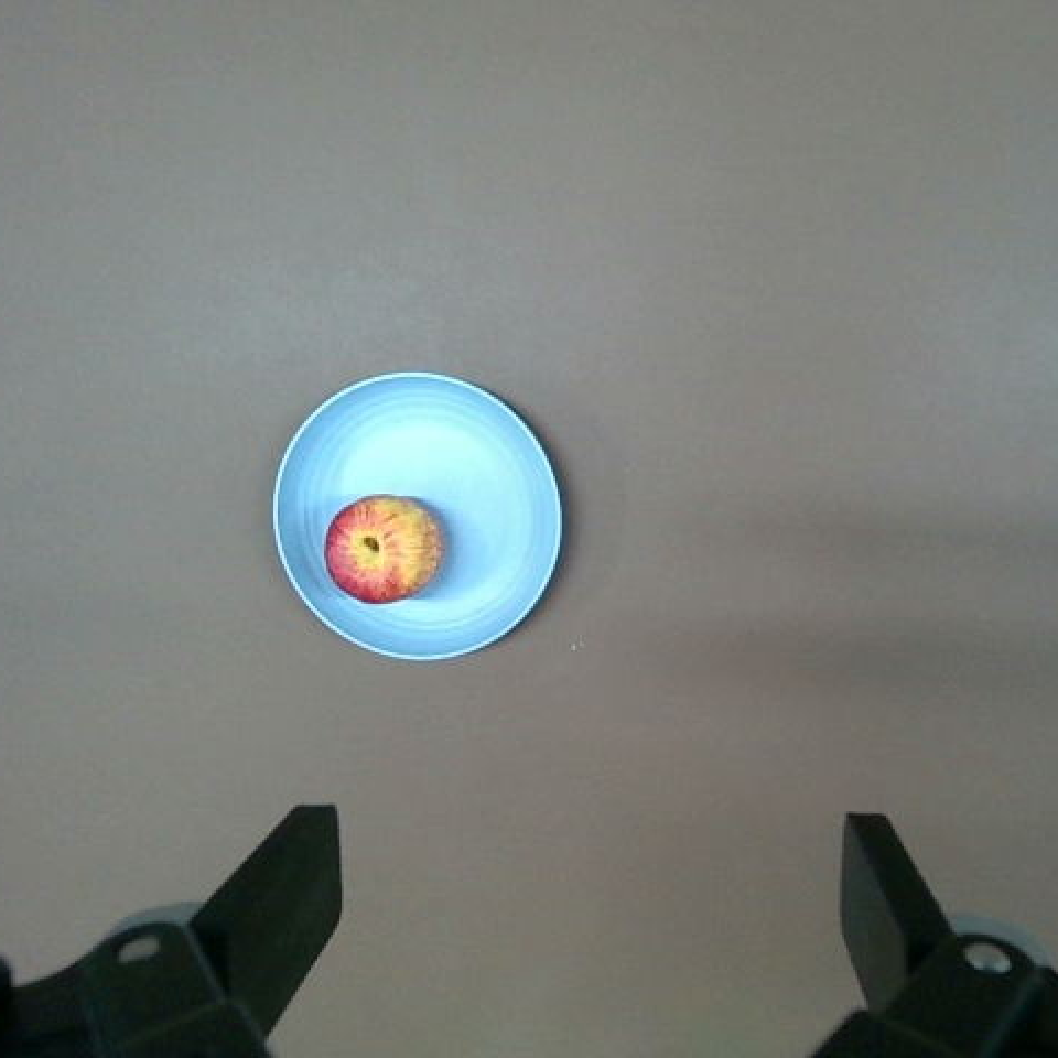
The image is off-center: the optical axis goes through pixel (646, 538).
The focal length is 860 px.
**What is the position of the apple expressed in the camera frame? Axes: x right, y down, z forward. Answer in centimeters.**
(-16.9, 0.0, 54.9)

